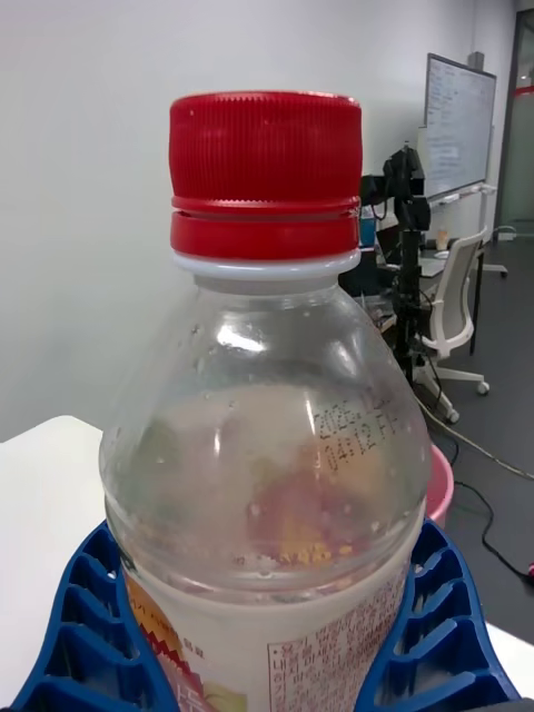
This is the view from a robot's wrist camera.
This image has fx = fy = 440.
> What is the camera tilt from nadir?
67 deg
